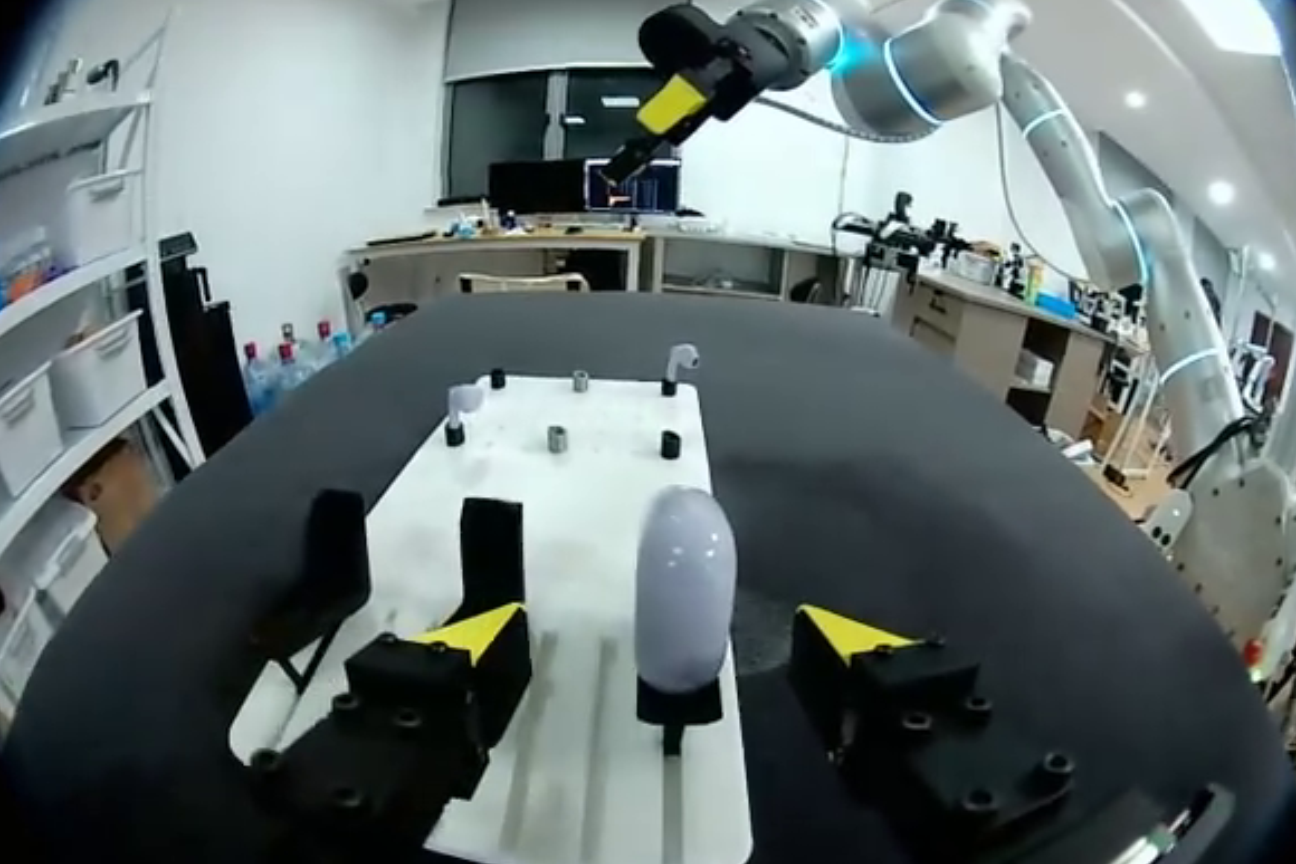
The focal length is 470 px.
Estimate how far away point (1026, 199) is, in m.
2.08
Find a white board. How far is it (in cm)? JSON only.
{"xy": [595, 539], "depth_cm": 18.8}
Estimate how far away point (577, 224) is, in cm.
229.1
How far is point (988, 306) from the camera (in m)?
1.42
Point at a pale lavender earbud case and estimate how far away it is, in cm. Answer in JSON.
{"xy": [682, 581], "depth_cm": 9.8}
